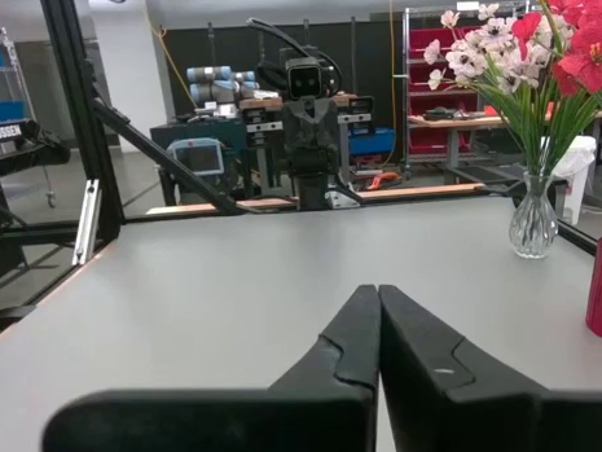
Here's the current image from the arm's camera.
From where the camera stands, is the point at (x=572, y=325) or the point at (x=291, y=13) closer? point at (x=572, y=325)
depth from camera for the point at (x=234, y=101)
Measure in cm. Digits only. 275.5
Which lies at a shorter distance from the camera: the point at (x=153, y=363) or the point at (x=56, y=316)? point at (x=153, y=363)
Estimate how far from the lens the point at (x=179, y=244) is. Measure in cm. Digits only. 69.1
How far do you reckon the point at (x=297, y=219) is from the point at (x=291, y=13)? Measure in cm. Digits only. 417.7
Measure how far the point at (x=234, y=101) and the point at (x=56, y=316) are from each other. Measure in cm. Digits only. 242.6
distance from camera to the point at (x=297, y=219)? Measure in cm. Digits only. 75.2
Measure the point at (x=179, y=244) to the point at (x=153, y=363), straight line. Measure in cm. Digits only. 31.0
